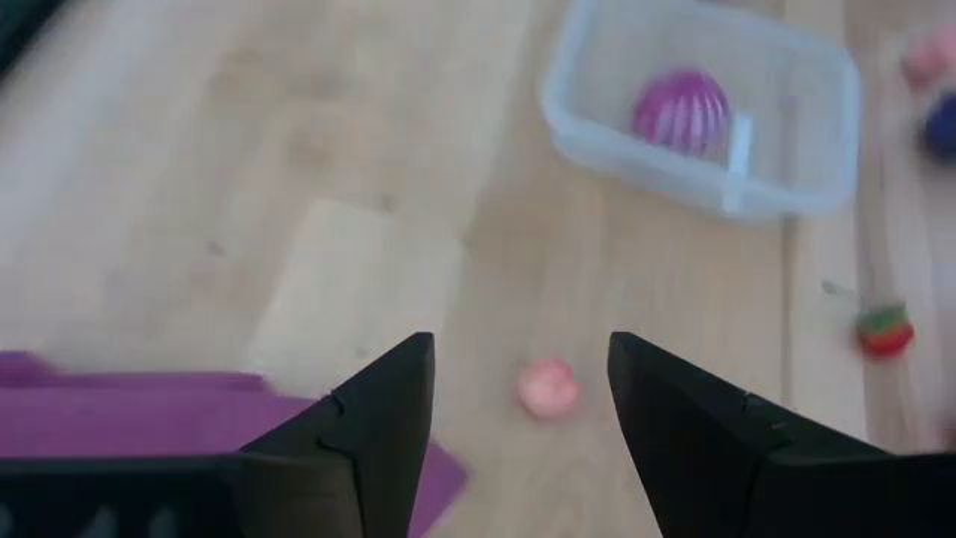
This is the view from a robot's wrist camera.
In pixel coordinates, is x of the small strawberry @ 885,328 minus x of the small pink fruit @ 548,390 negative or positive? -> Positive.
A lid slides in horizontally and hides the small pink fruit @ 548,390 only after hiding the small strawberry @ 885,328. From which side of the image does it enter: left or right? -> Right.
To centre the magenta cloth @ 130,413 in view, should the wrist camera pan right or left? -> Left.
If only the left half of the picture were kept, would the part of the magenta cloth @ 130,413 be cropped out? -> No.
